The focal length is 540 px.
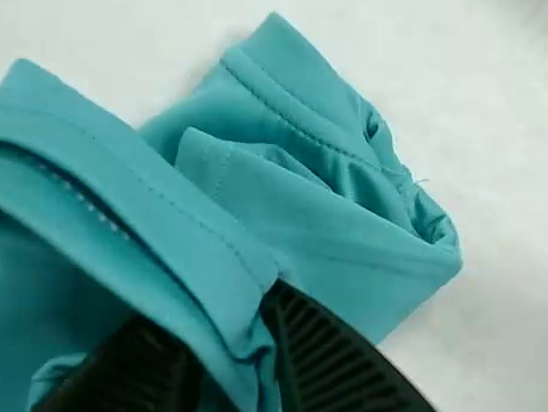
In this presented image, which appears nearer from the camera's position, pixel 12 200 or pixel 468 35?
pixel 12 200

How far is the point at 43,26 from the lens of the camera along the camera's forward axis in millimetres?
213

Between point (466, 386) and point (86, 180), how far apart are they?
0.166 m

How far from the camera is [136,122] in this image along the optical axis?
21.0 cm

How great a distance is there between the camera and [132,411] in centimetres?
8.7

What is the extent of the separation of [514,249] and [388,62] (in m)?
0.085

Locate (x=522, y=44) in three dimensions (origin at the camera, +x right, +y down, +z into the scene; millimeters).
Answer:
(92, -60, 202)

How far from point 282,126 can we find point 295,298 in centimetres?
7.5

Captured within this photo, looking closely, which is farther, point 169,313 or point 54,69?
point 54,69

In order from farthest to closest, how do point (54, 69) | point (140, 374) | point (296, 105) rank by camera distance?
point (54, 69)
point (296, 105)
point (140, 374)

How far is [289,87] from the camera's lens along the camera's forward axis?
0.179 metres

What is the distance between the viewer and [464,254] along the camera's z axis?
204 mm

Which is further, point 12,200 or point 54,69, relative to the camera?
point 54,69

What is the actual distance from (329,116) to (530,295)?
0.104 meters

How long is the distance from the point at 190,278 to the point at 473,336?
0.136 metres

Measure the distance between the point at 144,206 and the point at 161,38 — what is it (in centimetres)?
11.9

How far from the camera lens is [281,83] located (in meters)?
0.179

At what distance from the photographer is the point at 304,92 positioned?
179 mm

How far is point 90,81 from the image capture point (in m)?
0.212

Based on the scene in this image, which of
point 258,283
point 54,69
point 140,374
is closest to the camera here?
point 140,374

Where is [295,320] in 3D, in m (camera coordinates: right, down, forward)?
(0.004, 0.024, 0.110)

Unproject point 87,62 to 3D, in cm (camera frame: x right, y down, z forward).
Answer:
(-7.3, -5.6, 21.2)

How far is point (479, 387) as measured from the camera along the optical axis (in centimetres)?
20.5
